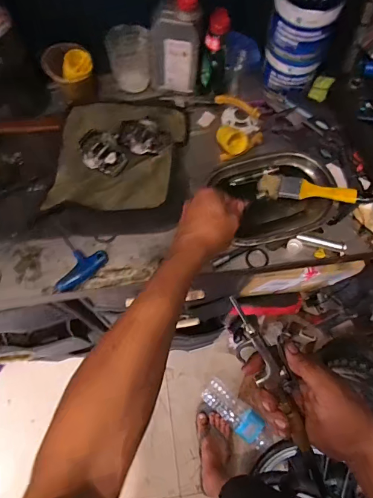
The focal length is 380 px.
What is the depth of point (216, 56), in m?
0.62
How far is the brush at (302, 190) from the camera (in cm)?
61.4
